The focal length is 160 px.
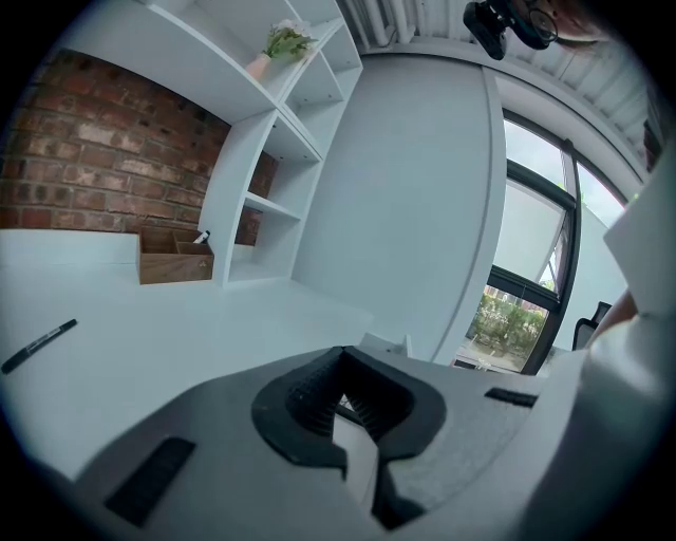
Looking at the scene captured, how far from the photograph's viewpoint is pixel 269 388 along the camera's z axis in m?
0.054

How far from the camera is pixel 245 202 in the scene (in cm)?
45.9

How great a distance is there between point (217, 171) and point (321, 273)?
27.33 inches

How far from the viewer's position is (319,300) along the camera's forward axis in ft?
1.731

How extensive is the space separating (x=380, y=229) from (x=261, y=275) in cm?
60.3

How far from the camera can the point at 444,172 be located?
0.677m

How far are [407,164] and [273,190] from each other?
702 mm

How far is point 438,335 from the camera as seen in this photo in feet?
2.387

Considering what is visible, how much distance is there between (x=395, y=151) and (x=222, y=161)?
838mm

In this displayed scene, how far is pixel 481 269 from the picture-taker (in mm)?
635

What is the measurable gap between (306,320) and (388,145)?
98.6 centimetres

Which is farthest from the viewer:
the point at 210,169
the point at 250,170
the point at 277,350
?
the point at 210,169

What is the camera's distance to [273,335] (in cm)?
27.5

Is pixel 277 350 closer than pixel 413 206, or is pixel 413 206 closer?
pixel 277 350

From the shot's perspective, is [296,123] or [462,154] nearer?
[296,123]

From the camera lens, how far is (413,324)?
769 millimetres

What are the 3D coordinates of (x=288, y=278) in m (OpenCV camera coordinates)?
(-0.208, 0.040, 0.638)

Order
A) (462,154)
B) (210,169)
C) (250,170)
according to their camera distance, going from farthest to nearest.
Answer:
(462,154), (210,169), (250,170)

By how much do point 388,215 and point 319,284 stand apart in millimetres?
546

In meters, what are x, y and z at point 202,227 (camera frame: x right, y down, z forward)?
(-0.442, -0.132, 0.413)

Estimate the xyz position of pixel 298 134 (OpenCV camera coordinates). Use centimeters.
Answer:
(-13.1, -42.8, 41.2)

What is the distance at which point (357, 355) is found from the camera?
91 mm

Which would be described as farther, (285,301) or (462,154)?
(462,154)
